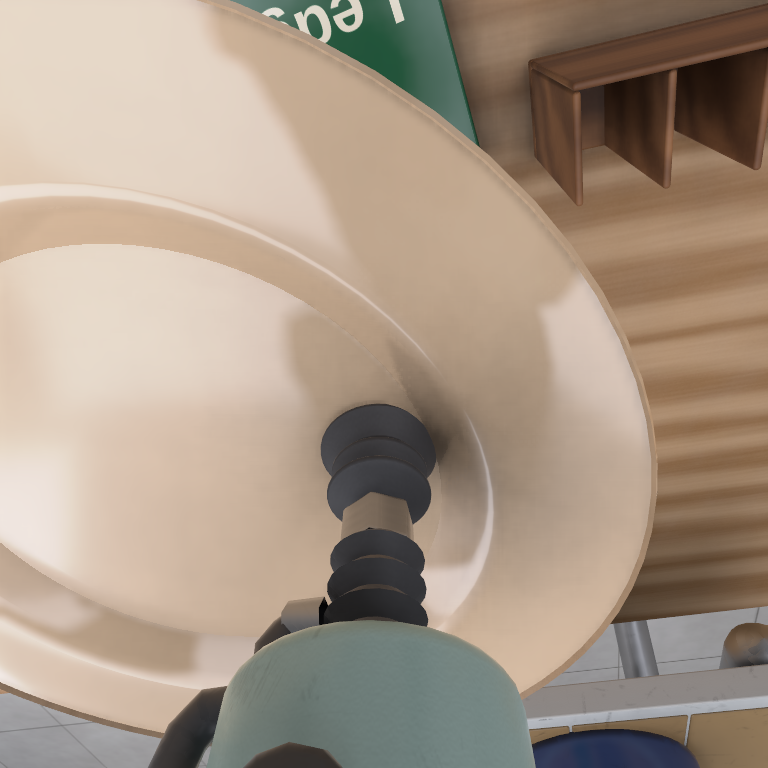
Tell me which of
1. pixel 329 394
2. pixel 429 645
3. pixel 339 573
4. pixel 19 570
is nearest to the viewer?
pixel 429 645

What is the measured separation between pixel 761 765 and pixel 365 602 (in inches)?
22.86

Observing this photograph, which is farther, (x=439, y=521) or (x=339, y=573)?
(x=439, y=521)

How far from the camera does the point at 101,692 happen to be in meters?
0.174

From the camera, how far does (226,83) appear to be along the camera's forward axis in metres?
0.073

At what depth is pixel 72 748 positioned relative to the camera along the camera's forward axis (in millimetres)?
2536

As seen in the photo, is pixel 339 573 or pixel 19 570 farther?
pixel 19 570

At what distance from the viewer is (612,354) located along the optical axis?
0.296ft

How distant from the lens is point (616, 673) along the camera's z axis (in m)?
2.163

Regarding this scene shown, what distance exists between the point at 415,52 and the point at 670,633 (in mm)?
2210

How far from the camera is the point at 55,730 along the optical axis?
96.35 inches

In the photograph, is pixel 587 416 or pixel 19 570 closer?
pixel 587 416

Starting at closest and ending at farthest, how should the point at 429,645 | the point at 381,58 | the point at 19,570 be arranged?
the point at 429,645 → the point at 19,570 → the point at 381,58

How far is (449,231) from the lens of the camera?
82 millimetres

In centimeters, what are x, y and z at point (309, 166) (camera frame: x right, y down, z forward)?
(-1.0, -3.0, 7.9)

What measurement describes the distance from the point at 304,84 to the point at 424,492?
71mm

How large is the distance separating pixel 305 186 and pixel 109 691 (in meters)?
0.166

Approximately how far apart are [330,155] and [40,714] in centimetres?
301.8

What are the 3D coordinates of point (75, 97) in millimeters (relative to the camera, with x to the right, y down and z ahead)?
(-41, -38, 77)

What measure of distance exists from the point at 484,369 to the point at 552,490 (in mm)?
31

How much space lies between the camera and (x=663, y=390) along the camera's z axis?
0.503 m

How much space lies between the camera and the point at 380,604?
3.34 inches

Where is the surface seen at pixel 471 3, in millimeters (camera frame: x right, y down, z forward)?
(52, -227, 348)
